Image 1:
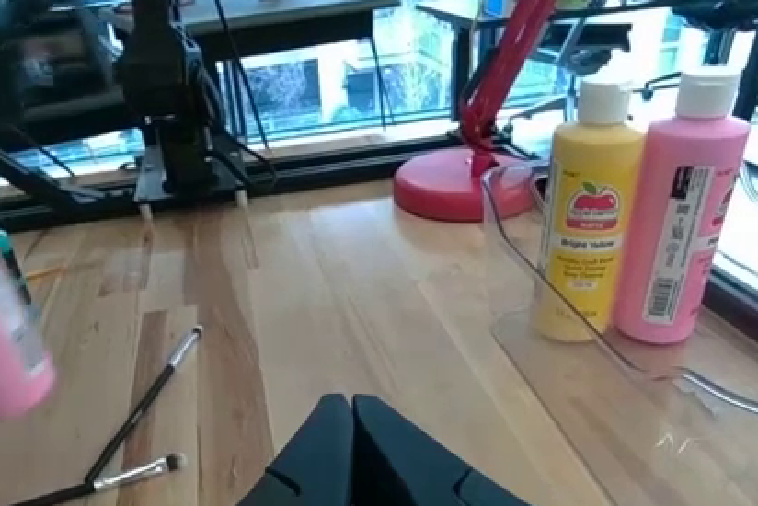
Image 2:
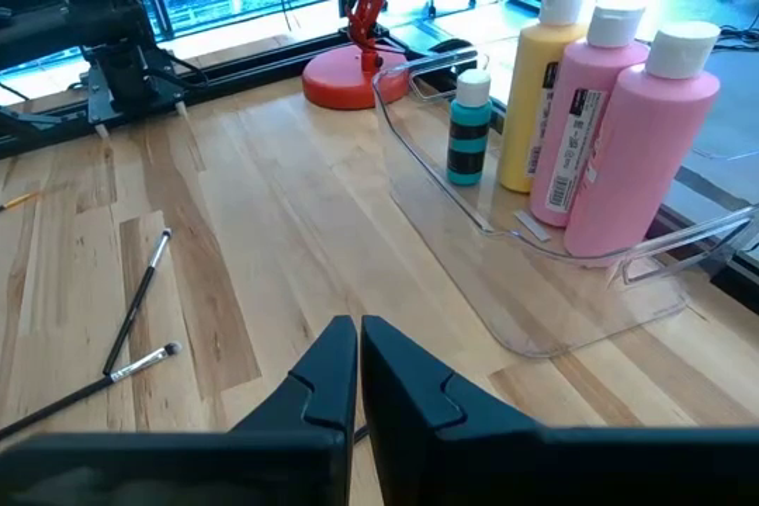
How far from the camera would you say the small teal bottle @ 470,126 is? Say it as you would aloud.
fifteen inches
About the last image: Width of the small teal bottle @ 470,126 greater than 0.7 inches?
yes
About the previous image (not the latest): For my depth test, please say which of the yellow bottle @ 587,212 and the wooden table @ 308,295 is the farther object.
the wooden table
